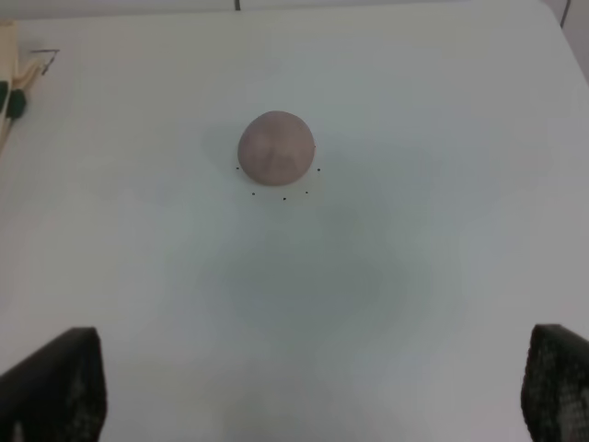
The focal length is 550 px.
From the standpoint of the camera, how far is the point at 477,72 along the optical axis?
0.587m

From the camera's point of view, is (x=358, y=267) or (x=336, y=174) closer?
(x=358, y=267)

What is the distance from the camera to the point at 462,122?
540 mm

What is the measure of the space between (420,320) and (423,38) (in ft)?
1.200

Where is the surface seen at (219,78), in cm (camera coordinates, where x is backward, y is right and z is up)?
(-61.8, -8.1, 16.2)

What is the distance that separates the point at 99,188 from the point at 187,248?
0.393 ft

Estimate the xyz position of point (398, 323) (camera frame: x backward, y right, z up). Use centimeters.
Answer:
(-40.7, 7.8, -7.3)

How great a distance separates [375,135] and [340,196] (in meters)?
0.086

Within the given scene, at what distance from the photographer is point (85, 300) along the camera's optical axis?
44.3cm

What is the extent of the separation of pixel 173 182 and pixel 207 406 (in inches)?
8.73

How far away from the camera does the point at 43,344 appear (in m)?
0.421

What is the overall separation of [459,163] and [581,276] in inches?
5.62

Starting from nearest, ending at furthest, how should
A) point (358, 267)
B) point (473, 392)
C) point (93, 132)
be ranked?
point (473, 392)
point (358, 267)
point (93, 132)

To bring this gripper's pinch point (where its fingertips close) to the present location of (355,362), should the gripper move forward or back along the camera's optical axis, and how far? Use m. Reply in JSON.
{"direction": "forward", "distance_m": 0.271}

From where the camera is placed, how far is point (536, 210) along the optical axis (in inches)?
18.25

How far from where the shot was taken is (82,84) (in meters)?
0.633

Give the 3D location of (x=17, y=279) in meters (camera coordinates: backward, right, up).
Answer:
(-0.463, -0.227, -0.045)

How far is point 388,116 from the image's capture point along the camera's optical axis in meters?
0.555

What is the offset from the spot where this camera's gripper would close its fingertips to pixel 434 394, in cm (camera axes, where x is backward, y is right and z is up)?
(-25.2, 9.0, -8.2)

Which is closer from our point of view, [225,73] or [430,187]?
[430,187]

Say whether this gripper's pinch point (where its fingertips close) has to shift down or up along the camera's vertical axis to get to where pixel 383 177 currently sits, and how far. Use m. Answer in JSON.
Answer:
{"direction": "up", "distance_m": 0.074}

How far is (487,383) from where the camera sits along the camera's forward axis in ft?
1.226

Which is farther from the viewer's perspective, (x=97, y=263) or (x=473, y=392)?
(x=97, y=263)

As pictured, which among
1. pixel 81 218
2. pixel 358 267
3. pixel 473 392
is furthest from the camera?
pixel 81 218

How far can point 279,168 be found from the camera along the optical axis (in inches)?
18.85

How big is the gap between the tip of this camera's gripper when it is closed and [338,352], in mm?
285

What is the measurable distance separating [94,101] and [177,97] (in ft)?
0.301
